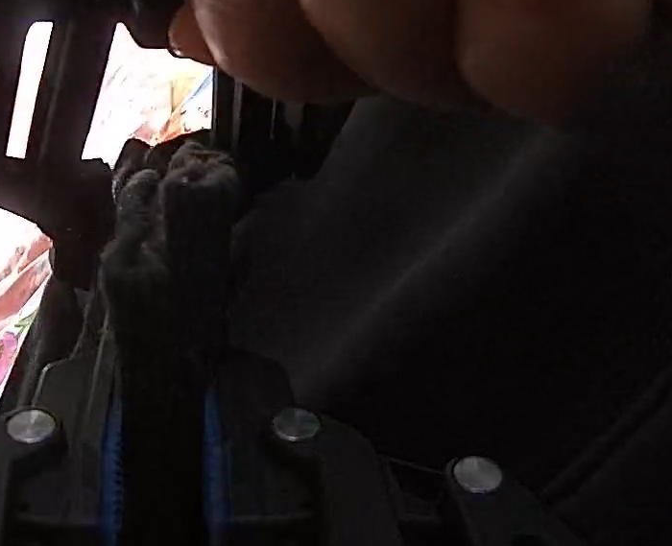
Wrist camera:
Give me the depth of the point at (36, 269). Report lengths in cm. I'd estimate 66 cm.
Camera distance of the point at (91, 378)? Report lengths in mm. The camera is 92 mm from the point at (91, 378).
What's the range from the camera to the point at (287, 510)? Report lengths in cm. That's 8 cm.
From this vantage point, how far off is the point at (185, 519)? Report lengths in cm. Somewhere near 10 cm.
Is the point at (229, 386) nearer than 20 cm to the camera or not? yes
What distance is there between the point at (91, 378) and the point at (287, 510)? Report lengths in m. My estimate is 0.04 m.
